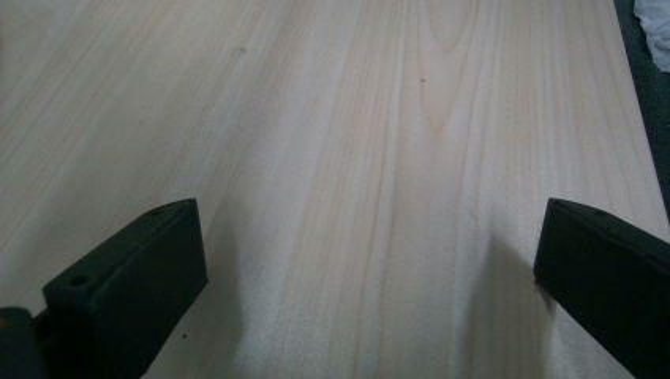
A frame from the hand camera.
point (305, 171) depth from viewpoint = 11 centimeters.
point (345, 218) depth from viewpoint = 10 centimeters.
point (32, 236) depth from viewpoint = 10 centimeters.
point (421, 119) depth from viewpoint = 12 centimeters.
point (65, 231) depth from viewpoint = 10 centimeters.
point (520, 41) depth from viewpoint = 14 centimeters.
